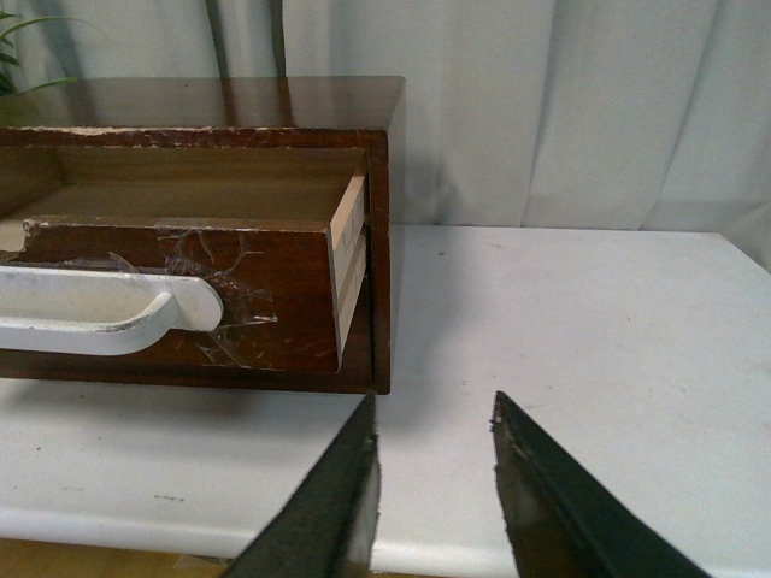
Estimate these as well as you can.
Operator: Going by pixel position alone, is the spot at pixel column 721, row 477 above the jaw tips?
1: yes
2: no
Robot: 2
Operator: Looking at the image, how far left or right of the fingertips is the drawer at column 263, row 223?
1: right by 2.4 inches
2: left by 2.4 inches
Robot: 2
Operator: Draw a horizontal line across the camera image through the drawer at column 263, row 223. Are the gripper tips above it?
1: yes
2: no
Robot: 2
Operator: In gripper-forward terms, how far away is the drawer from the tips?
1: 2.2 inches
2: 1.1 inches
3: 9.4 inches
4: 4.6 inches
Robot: 4
